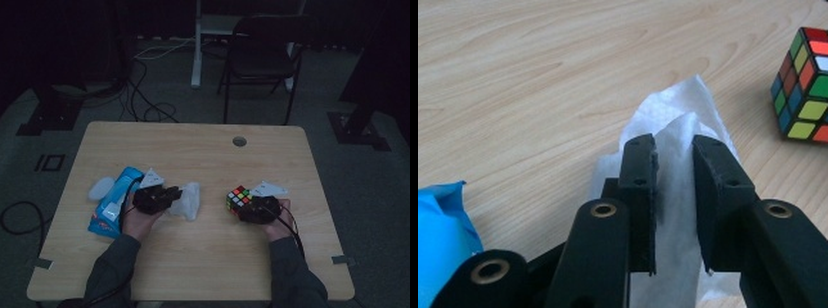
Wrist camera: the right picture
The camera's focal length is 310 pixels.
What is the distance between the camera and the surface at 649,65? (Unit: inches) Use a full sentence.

The surface at 649,65 has a depth from the camera of 10.4 in.

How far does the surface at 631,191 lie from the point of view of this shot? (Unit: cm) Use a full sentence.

The camera sees the surface at 631,191 at a depth of 7.3 cm.

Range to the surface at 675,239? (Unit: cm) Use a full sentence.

The camera is separated from the surface at 675,239 by 9.3 cm.

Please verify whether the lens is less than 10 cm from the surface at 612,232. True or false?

True

